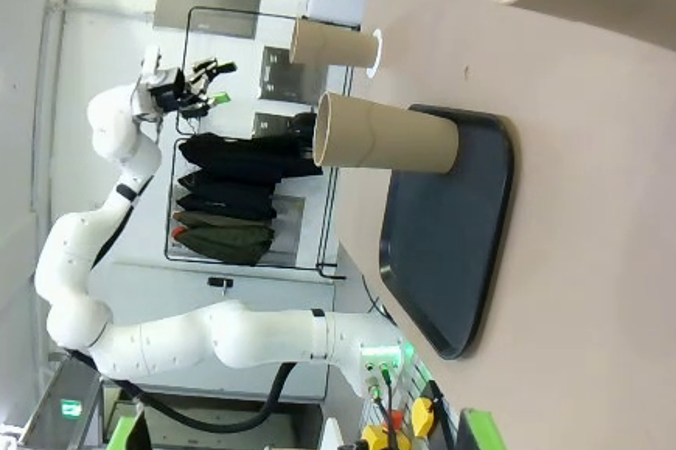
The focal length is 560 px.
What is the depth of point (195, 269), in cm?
453.8
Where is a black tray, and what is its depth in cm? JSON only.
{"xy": [445, 219], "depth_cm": 65.5}
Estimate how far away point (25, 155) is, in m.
3.645
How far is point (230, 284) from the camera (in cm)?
464.6
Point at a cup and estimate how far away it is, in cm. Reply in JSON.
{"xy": [358, 132], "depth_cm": 59.2}
